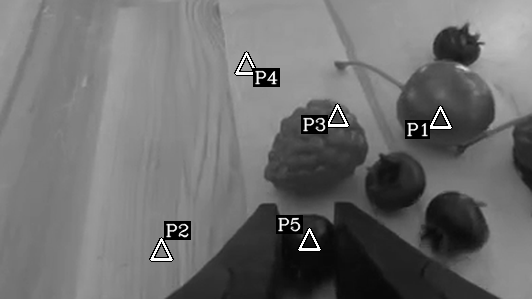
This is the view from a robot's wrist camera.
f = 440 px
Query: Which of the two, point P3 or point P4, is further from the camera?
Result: Point P4
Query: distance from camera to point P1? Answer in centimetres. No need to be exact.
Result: Approximately 12 centimetres
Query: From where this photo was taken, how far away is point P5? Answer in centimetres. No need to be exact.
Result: Approximately 10 centimetres
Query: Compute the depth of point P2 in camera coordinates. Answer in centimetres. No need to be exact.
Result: Approximately 11 centimetres
